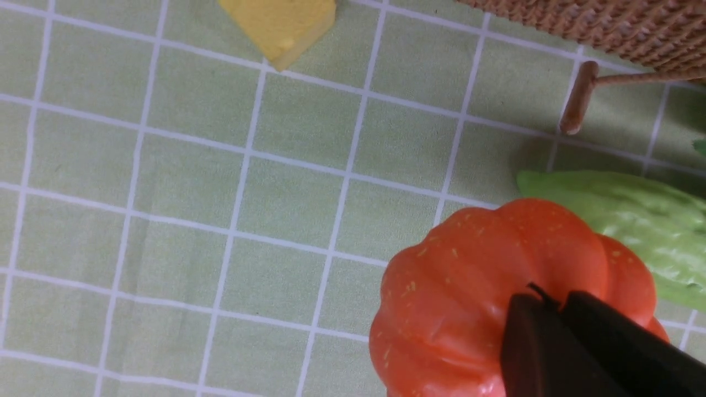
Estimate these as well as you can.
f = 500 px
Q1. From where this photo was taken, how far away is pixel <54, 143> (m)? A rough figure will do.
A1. 0.23 meters

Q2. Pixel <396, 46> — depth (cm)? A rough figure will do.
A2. 23 centimeters

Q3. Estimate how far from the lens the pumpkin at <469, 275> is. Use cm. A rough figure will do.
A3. 12 centimeters

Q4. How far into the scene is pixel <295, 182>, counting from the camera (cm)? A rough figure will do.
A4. 24 centimeters

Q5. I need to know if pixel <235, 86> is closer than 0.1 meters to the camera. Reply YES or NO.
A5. NO

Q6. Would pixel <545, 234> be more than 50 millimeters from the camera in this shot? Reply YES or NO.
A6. YES

